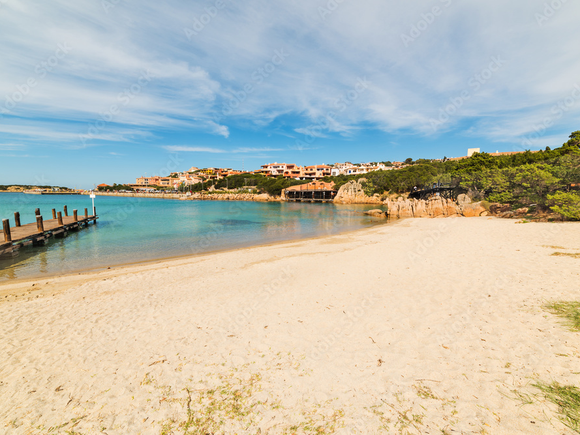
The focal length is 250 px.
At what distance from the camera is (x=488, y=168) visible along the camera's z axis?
34013 millimetres

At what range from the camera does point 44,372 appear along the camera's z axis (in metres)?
4.23

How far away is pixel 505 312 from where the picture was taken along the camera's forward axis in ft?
17.4

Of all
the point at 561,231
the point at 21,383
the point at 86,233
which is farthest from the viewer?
the point at 86,233

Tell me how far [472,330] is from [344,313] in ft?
8.03

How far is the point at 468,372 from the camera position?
3678 mm

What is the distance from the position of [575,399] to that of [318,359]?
313 cm

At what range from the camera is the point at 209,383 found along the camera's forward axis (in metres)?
3.86

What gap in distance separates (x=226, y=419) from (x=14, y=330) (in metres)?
5.95

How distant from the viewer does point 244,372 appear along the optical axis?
4074mm

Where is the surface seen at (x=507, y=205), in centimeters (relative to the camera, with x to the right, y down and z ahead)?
(2153, -119, 2516)

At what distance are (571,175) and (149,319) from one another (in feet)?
86.8

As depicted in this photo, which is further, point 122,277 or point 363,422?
point 122,277

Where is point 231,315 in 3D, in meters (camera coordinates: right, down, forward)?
(-1.40, 2.39, 6.11)

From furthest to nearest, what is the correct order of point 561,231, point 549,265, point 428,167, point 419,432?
1. point 428,167
2. point 561,231
3. point 549,265
4. point 419,432

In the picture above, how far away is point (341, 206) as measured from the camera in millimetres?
57982

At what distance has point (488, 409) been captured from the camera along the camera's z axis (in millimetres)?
3017

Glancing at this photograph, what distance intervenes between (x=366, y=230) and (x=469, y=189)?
2041cm

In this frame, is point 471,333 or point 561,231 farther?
point 561,231

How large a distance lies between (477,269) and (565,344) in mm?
4688

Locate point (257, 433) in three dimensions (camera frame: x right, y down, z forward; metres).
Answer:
(-0.39, 2.60, 3.03)

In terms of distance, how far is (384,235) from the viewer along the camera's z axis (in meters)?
18.7

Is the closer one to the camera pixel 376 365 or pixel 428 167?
pixel 376 365
